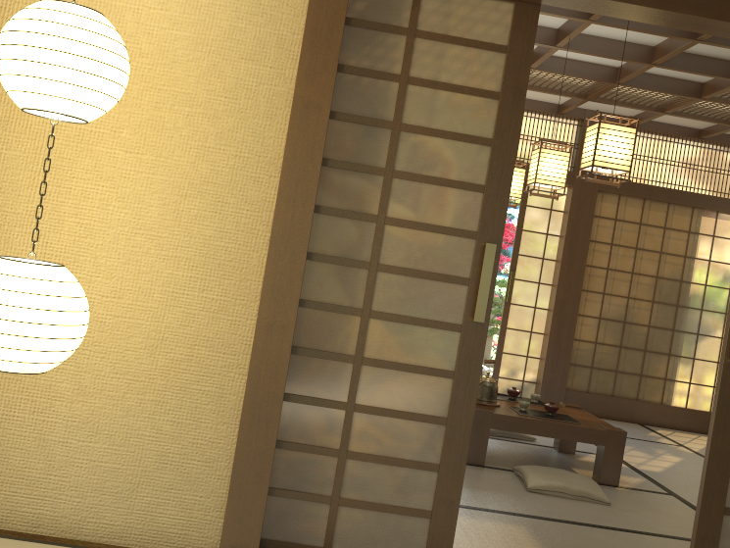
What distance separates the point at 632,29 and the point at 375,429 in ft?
11.7

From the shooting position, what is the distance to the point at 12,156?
3071 mm

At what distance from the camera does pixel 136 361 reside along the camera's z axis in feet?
10.2

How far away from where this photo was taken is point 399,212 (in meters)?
3.31

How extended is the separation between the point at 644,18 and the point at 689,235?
5942mm

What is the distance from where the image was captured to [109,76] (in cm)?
234

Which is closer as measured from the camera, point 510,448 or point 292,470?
point 292,470

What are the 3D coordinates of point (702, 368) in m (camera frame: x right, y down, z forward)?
(3.40, 0.95, 8.82)

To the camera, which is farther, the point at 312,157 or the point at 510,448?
the point at 510,448

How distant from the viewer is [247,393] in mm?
3103

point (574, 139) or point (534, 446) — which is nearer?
point (534, 446)

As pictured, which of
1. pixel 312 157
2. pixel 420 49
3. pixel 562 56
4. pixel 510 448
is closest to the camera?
pixel 312 157

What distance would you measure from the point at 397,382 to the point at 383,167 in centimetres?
82

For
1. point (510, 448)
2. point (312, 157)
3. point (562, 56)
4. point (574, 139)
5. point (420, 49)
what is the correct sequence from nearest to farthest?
point (312, 157) < point (420, 49) < point (510, 448) < point (562, 56) < point (574, 139)

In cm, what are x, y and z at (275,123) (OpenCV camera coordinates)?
(-32, -55, 314)

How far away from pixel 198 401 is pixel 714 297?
7.02 meters

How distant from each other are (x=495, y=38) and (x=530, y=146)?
17.9 ft

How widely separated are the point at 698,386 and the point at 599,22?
4655 mm

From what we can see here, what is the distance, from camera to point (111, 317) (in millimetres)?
3110

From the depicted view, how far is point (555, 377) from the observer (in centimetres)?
861

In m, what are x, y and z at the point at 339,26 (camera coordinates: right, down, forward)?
(-0.09, -0.88, 3.10)

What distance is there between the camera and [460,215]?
131 inches

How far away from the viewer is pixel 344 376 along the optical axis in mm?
3308
